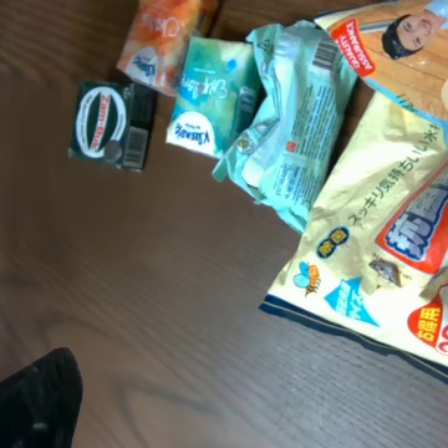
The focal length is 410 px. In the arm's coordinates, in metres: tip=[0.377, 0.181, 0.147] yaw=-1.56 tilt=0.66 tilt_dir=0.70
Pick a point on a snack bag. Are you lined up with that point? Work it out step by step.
Snack bag: pixel (168, 19)
Where the gripper would land, going straight down: (369, 313)
Offset right in the image ~ -0.136 m
Offset up in the image ~ 0.183 m
Image right, in the arm's axes = (cos(yaw), sin(yaw)) = (cos(-1.56), sin(-1.56)) = (0.011, -1.000)
Image up, in the arm's axes = (-sin(yaw), cos(yaw)) = (1.000, 0.011)
Move = offset right * image right + offset up * image up = -0.136 * (0.011, -1.000) + 0.183 * (1.000, 0.011) = (0.182, 0.138) m
New position = tip + move = (0.377, 0.181) + (0.182, 0.138) = (0.559, 0.319) m
Distance to move = sqrt(0.182**2 + 0.138**2) = 0.228 m
Lined up (within 0.02 m)? 0.228 >= 0.02, so no
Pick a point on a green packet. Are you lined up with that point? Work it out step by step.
Green packet: pixel (116, 111)
Where the gripper would land, going straight down: (369, 313)
Offset right in the image ~ -0.194 m
Offset up in the image ~ 0.131 m
Image right, in the arm's axes = (cos(yaw), sin(yaw)) = (cos(-1.56), sin(-1.56)) = (0.011, -1.000)
Image up, in the arm's axes = (-sin(yaw), cos(yaw)) = (1.000, 0.011)
Move = offset right * image right + offset up * image up = -0.194 * (0.011, -1.000) + 0.131 * (1.000, 0.011) = (0.129, 0.195) m
New position = tip + move = (0.377, 0.181) + (0.129, 0.195) = (0.506, 0.376) m
Distance to move = sqrt(0.129**2 + 0.195**2) = 0.234 m
Lined up (within 0.02 m)? 0.234 >= 0.02, so no
